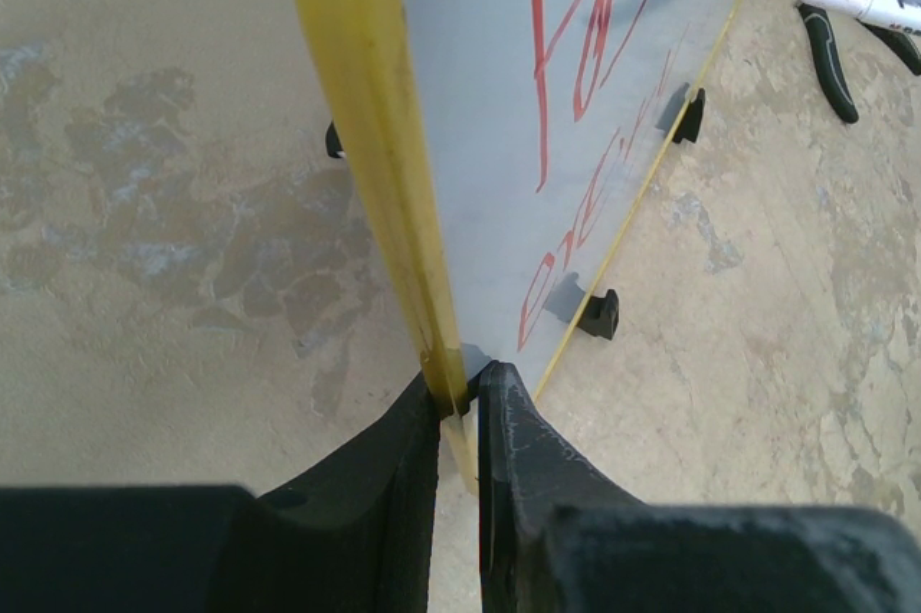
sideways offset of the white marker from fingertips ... Right by 14.5 cm
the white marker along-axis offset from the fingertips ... 13.4 cm
